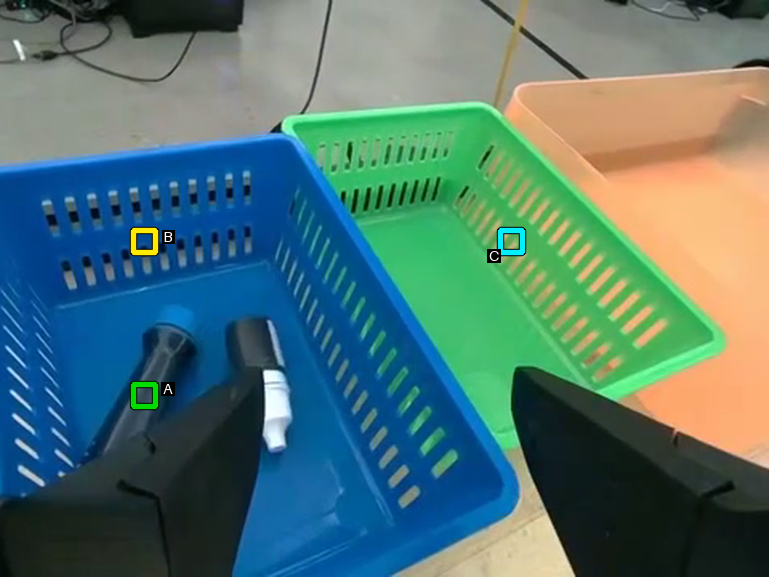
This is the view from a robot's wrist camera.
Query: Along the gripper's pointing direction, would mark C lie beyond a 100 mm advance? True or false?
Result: true
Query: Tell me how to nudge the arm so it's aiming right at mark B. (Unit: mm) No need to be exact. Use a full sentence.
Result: For a straight-on approach to mark B, shift the end effector 84 mm to the left and 7 mm up.
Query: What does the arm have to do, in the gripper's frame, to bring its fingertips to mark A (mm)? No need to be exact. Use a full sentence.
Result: To land the fingertips on mark A, translate the gripper 71 mm to the left, 30 mm down and 45 mm forward.
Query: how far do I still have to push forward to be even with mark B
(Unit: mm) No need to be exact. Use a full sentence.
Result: To be level with mark B, the gripper must still advance 94 mm.
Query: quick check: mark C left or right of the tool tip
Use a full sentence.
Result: In the photo, mark C is found to the right of the gripper.
